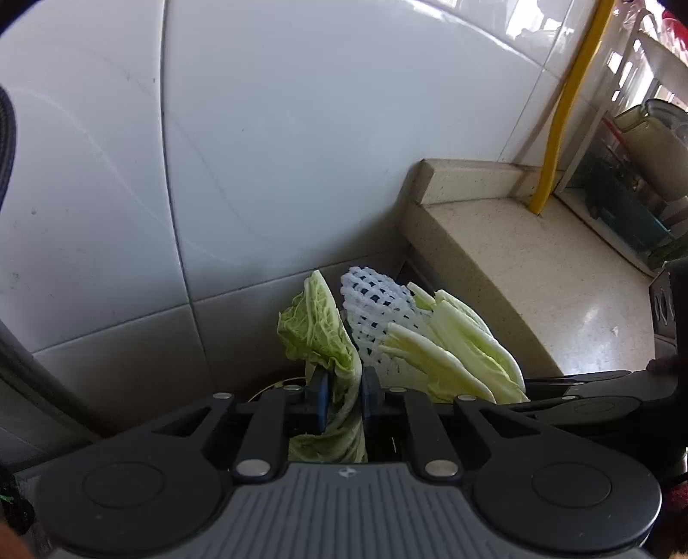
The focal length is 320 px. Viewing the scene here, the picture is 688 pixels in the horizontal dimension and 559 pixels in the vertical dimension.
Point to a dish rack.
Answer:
(628, 172)

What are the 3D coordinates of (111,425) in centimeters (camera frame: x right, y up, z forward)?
(-30.2, -16.4, 30.5)

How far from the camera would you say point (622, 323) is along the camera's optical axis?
254 millimetres

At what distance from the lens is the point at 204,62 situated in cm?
11.6

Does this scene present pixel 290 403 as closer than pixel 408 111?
Yes

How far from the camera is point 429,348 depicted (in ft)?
0.47

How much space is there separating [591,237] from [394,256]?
0.31 meters

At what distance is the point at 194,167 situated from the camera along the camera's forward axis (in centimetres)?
16.2

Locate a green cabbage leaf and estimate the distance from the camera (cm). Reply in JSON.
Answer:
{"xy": [320, 331], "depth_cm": 13.3}

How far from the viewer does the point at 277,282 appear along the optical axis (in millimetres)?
286

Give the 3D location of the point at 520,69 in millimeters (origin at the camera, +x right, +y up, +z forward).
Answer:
(161, 211, 208)

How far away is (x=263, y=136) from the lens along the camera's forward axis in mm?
171

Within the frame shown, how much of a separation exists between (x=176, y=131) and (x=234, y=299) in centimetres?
16.2

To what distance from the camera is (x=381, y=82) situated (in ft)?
0.57

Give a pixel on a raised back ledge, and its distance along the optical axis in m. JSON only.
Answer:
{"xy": [469, 181], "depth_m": 0.284}

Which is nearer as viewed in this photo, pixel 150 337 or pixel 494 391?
pixel 494 391

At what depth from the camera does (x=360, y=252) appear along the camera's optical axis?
0.32 meters

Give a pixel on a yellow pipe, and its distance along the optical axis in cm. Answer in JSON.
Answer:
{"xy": [555, 129], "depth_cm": 27.7}

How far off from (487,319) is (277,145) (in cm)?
20.3

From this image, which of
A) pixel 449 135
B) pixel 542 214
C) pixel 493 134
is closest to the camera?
pixel 449 135
